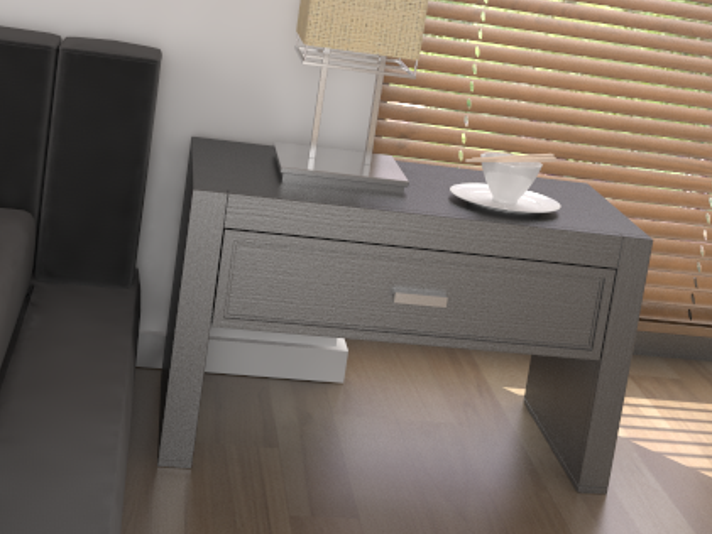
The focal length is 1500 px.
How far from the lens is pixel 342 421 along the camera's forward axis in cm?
256

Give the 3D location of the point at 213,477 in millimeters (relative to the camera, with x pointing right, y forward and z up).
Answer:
(-205, 2282, -308)

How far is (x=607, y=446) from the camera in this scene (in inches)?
93.4

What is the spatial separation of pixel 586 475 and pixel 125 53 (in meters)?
0.98

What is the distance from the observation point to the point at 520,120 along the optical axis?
2.97 meters

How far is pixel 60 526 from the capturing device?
1644 mm

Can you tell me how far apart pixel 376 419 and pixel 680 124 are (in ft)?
3.06

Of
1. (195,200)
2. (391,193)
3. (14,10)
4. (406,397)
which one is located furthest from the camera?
(406,397)

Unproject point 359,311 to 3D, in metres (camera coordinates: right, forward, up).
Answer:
(0.01, 2.27, -0.07)

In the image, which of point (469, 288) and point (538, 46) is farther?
point (538, 46)

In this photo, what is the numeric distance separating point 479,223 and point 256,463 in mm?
502

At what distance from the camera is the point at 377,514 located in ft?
7.29

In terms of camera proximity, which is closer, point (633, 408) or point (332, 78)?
point (332, 78)

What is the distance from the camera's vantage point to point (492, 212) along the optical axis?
7.61 ft

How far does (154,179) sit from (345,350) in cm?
45

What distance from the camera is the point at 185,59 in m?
2.58

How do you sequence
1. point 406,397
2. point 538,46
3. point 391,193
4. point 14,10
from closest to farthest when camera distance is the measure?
point 391,193, point 14,10, point 406,397, point 538,46

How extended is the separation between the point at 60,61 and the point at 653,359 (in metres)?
1.42

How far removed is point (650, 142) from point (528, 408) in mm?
642

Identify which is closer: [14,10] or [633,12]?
[14,10]

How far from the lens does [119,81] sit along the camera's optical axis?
239cm

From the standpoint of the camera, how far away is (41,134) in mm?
2402

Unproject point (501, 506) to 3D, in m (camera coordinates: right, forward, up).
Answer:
(0.22, 2.30, -0.36)
